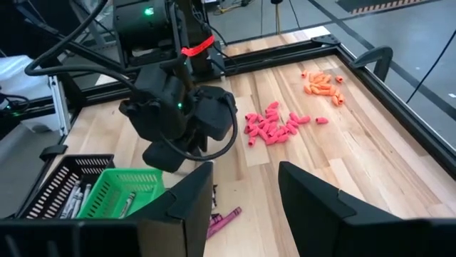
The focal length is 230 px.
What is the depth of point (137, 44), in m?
0.27
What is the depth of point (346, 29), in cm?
245.0
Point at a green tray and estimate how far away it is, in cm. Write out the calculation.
Location: (121, 181)
Opposite edges: (121, 169), (121, 210)
Apparent size = 210 - 169 = 41 px
True size ≈ 7.3 cm
Distance = focal length * true size / apparent size = 230 * 7.3 / 41 = 41.0 cm
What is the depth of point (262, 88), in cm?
57.3
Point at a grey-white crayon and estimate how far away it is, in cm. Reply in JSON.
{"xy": [132, 195], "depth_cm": 40.5}
